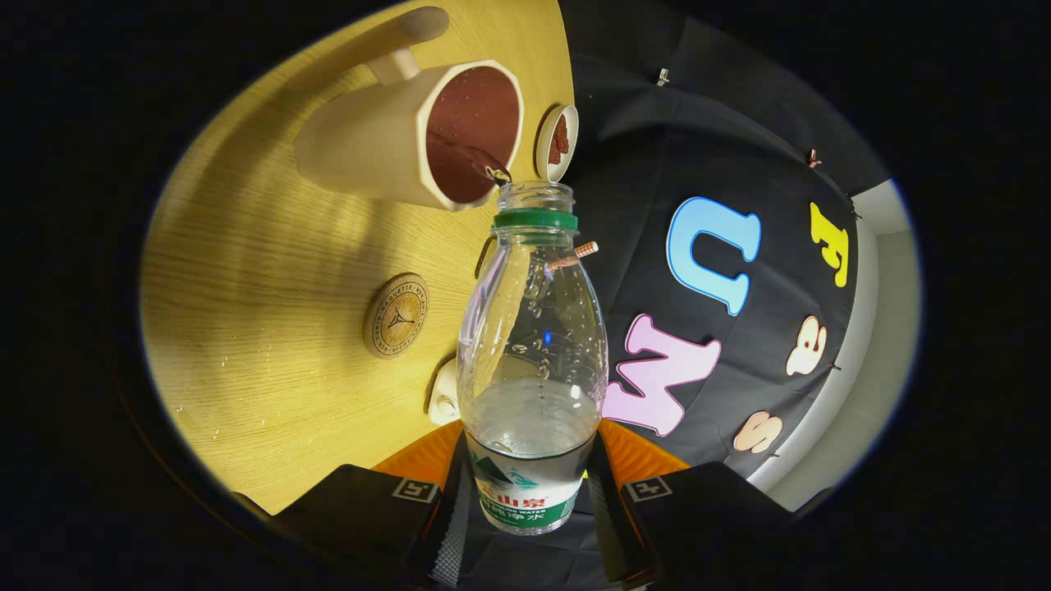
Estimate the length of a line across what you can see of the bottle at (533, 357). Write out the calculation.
Real size ≈ 5.4 cm
Opposite edges: (458, 357), (607, 357)
Apparent size = 607 − 458 = 149 px
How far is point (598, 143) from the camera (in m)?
0.641
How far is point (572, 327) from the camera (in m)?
0.088
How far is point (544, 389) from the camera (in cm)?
8.6
